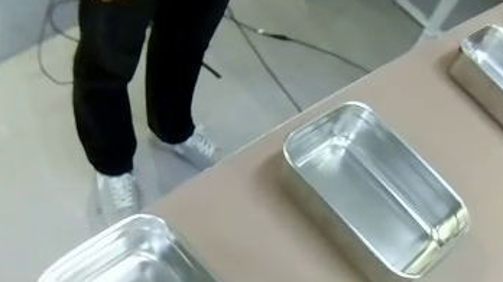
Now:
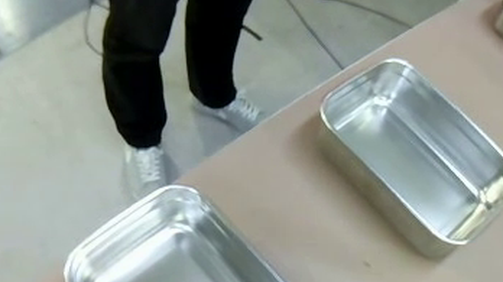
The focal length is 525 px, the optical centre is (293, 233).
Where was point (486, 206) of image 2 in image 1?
[438, 243]
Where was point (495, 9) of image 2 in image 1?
[451, 55]
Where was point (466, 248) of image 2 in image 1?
[419, 281]
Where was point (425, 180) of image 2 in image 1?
[381, 217]
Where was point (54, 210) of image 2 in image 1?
[10, 237]
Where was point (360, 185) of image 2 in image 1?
[319, 221]
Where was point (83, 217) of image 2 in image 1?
[38, 246]
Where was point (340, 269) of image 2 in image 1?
out of view
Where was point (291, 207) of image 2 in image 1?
[252, 240]
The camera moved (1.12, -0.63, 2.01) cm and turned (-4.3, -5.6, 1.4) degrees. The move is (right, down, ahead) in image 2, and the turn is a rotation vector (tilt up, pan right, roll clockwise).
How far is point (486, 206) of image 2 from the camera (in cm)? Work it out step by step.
Same point in image 1: (438, 243)
Lens distortion: too large to triangulate
Depth by eye ≈ 50.8 cm
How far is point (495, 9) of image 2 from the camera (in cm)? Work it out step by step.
Same point in image 1: (451, 55)
Lens distortion: too large to triangulate
Depth by eye ≈ 66.1 cm
